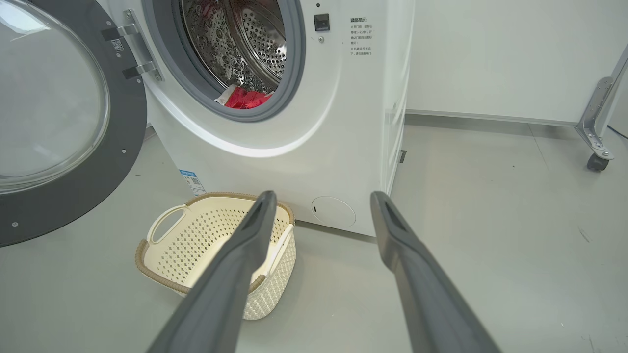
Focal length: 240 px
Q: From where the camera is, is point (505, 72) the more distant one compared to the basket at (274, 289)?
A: yes
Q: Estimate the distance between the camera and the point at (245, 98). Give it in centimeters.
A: 52.6 cm
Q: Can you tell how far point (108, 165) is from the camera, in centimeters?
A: 45.1 cm
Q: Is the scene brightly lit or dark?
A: The scene is brightly lit.
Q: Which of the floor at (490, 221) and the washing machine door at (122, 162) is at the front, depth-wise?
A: the washing machine door
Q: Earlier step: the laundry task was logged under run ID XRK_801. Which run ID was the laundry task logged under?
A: The laundry task was logged under run ID XRK_801.
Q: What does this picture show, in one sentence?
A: A two-fingered gripper faces a white washing machine with its round door open and something red inside, while a cream basket with holes sits on the grey floor in front of it.
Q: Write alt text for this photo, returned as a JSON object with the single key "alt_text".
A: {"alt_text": "A gripper's two grey fingers in front of an open white front-loading washing machine, with a cream basket on the floor."}
